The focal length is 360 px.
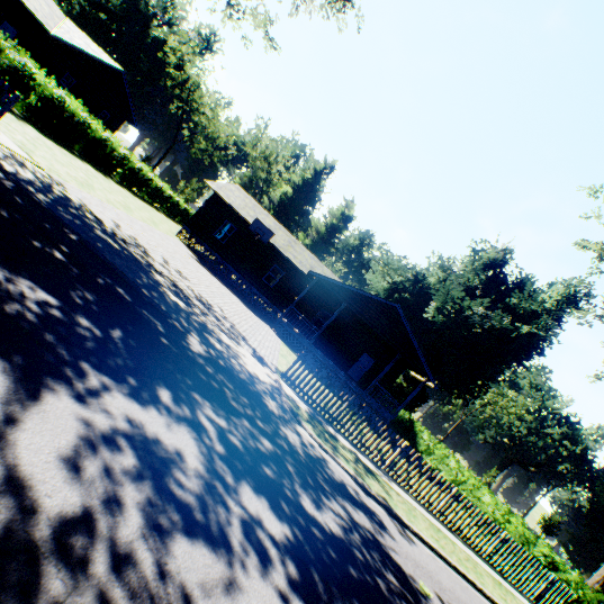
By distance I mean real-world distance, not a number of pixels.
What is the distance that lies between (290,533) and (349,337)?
79.6 feet

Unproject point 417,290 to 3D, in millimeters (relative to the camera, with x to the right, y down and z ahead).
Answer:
(13063, -1181, 40262)

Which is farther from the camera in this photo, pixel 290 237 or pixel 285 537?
pixel 290 237

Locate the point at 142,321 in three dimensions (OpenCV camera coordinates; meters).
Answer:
(-3.08, 0.39, 7.02)

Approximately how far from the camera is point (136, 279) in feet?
29.8

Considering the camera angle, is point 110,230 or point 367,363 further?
point 367,363

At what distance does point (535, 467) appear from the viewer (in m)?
73.1

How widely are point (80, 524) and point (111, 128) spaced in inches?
1517

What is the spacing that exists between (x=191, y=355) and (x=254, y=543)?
427 cm

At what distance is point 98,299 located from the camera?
6.32m

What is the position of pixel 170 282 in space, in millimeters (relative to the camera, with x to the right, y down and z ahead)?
(-4315, -602, 11972)

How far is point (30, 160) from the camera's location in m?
11.3

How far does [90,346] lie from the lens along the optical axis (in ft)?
15.7

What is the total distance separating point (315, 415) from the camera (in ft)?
36.6

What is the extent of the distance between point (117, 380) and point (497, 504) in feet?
67.4

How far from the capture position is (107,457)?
3.35 m

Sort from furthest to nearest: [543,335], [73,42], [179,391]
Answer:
[543,335]
[73,42]
[179,391]

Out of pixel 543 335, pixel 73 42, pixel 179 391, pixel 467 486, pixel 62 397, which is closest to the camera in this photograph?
pixel 62 397

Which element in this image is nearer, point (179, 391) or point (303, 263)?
point (179, 391)

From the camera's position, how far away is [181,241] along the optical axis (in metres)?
27.7

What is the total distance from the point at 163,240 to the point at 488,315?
30.3 metres

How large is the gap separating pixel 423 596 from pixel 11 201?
34.6 ft

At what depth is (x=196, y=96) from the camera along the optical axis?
61.6 meters
